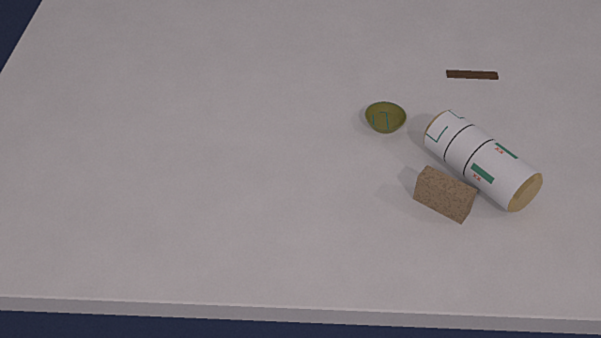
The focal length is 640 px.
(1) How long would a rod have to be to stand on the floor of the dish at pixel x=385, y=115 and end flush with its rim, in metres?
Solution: 0.011 meters
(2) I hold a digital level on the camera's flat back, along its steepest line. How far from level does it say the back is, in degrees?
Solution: 43°
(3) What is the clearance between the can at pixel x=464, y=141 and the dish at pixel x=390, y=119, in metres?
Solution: 0.036 meters
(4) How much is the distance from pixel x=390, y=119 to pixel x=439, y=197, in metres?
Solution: 0.151 meters
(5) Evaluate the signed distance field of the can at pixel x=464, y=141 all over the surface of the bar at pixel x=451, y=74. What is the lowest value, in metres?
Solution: 0.114 meters
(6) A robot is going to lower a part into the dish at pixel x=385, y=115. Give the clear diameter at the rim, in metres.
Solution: 0.049 meters
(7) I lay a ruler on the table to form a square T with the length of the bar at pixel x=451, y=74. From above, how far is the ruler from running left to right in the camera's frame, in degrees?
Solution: 88°
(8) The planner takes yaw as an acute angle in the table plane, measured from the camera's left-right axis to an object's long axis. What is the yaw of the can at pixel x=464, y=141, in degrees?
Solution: 52°
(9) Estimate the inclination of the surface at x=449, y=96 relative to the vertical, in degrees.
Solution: 90°
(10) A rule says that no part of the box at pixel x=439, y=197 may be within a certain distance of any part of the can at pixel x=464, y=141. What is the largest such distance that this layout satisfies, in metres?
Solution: 0.021 meters
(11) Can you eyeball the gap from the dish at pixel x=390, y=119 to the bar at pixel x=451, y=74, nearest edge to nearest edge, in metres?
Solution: 0.105 meters
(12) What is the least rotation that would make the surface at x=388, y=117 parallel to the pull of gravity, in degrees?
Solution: 89°
